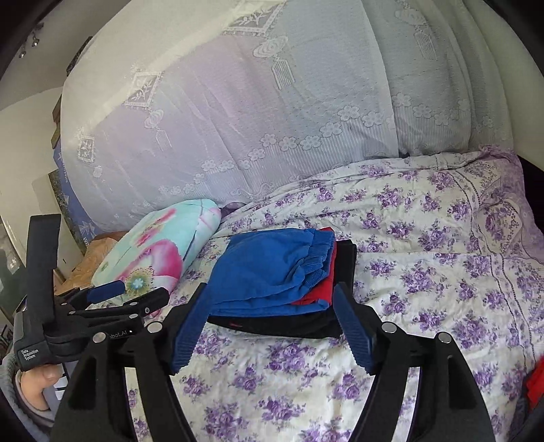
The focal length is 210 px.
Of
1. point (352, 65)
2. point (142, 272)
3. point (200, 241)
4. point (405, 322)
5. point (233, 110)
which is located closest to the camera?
point (405, 322)

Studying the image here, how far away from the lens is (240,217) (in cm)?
65.2

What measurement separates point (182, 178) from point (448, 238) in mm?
805

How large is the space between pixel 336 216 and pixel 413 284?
0.23m

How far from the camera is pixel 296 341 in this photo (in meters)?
0.32

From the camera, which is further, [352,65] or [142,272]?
[142,272]

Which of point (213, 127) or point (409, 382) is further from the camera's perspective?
point (213, 127)

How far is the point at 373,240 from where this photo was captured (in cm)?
43.8

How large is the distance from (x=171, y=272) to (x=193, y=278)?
0.08 metres

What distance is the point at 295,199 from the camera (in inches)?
21.21

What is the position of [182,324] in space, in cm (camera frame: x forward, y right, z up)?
(8.0, -4.0, -4.1)

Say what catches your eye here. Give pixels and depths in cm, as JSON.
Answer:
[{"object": "folded black garment", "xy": [288, 322], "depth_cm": 28.9}, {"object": "floral bedspread", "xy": [441, 272], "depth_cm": 31.7}, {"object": "red garment", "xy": [323, 289], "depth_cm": 28.1}, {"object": "folded blue pants", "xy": [268, 272], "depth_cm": 31.2}]

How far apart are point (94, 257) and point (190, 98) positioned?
79.9 cm

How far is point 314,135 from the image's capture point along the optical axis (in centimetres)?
47.4

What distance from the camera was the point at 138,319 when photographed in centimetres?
11.5

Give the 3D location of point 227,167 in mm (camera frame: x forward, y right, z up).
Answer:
(627, -145, 202)

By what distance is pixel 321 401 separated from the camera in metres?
0.22

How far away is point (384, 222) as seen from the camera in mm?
410
